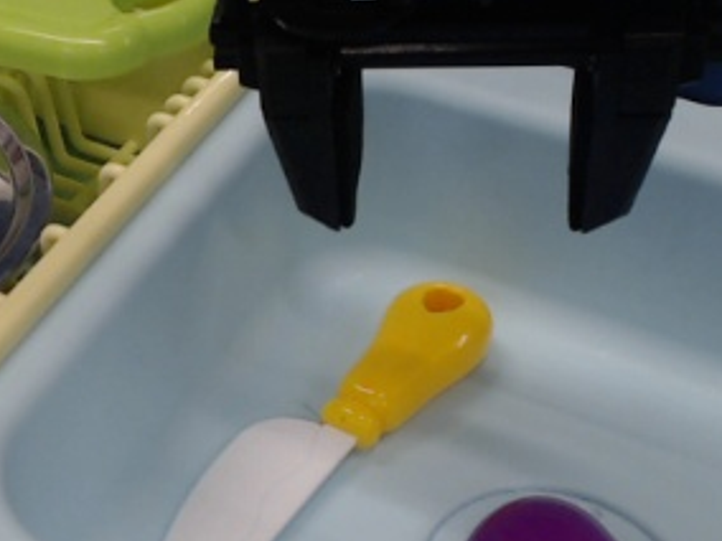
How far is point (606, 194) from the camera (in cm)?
31.0
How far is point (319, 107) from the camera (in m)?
0.30
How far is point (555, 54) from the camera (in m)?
0.29
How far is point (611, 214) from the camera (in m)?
0.31
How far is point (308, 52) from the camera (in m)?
0.29
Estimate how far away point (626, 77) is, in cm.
28.4
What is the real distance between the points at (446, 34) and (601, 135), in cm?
3.6
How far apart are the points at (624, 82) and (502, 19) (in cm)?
2.6
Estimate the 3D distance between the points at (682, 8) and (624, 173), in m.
0.04
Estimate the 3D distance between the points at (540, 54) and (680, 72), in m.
0.03
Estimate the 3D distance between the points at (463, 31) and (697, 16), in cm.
4.2
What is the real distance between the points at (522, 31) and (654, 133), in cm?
3.2
